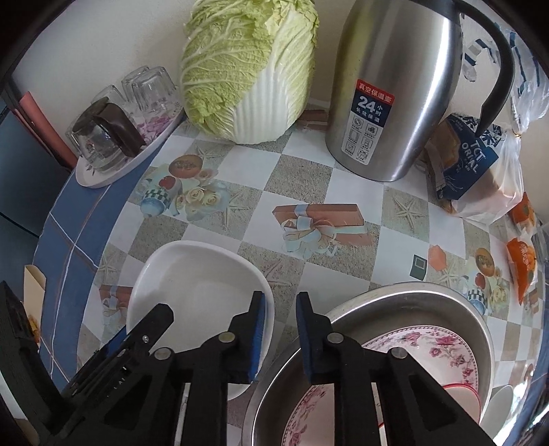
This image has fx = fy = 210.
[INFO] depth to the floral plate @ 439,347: 12 cm
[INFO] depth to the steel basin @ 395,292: 13 cm
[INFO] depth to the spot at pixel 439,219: 21 cm
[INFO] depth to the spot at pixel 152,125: 29 cm
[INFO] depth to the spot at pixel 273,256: 20 cm
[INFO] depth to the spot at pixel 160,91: 25 cm
